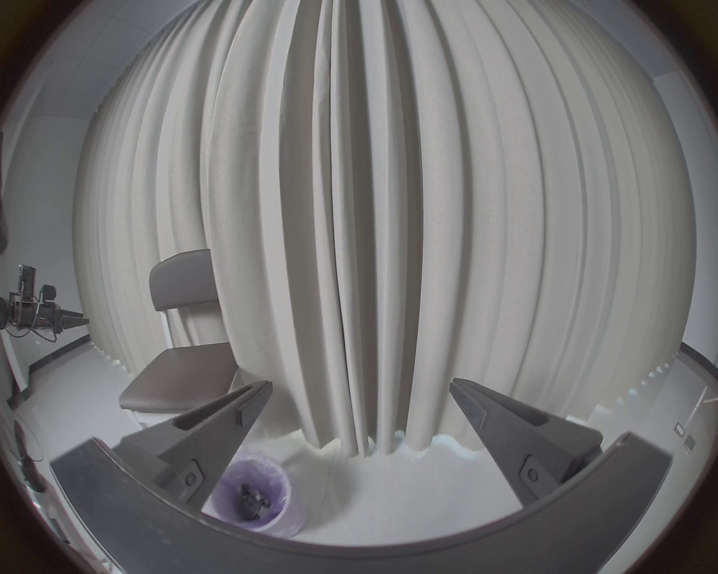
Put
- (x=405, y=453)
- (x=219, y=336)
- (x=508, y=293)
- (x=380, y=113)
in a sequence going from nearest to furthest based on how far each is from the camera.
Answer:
(x=380, y=113)
(x=508, y=293)
(x=405, y=453)
(x=219, y=336)

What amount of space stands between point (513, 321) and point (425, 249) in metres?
0.303

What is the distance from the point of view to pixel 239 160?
43.6 centimetres

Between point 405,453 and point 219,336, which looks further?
point 219,336

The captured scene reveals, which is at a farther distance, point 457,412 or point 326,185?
point 457,412

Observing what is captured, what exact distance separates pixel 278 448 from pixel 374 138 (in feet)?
3.619

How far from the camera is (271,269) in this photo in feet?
1.692

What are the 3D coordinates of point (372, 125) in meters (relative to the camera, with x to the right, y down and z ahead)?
(0.032, -0.381, 0.375)

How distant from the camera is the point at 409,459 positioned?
575 mm

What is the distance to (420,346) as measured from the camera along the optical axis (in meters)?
0.507

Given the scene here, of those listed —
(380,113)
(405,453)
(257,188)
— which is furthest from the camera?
(405,453)

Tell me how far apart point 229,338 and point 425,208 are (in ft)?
2.207

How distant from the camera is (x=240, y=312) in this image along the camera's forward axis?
0.525m

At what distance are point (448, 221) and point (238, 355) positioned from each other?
71.0 cm

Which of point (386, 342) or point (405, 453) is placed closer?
point (386, 342)

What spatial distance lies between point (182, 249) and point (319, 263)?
64.6 cm

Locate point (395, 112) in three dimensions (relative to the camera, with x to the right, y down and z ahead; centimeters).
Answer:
(8.5, -39.8, 34.6)

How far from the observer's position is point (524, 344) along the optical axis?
0.414m

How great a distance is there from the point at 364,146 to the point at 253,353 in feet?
2.218

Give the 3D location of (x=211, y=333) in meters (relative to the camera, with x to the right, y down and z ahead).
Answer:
(-0.644, 0.203, 0.712)

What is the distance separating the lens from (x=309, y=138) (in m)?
0.393

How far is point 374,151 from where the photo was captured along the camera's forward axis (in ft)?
1.271

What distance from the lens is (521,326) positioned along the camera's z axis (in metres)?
0.409
